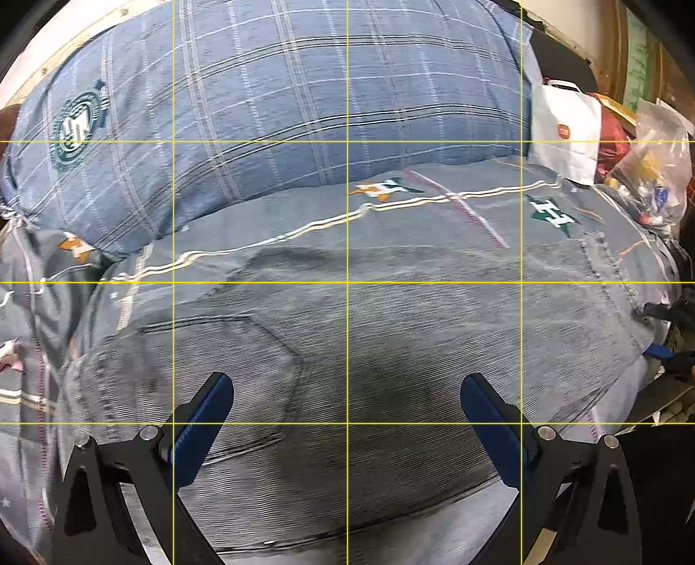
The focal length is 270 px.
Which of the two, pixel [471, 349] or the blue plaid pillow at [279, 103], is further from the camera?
The blue plaid pillow at [279, 103] sits farther back.
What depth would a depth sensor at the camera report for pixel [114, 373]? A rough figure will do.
It's 0.13 m away.
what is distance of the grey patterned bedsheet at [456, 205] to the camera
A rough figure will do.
0.32 m, roughly.
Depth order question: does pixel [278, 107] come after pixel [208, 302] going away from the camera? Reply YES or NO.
YES
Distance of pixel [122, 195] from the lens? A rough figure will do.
Somewhere near 0.31 m.
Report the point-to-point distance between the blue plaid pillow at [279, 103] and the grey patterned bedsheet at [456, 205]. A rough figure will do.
Straight line: 0.30 m.
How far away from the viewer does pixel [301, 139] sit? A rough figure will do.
I'd estimate 0.39 m.
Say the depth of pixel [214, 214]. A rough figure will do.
It's roughly 0.36 m from the lens.
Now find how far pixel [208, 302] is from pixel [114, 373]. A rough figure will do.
About 0.10 m apart.
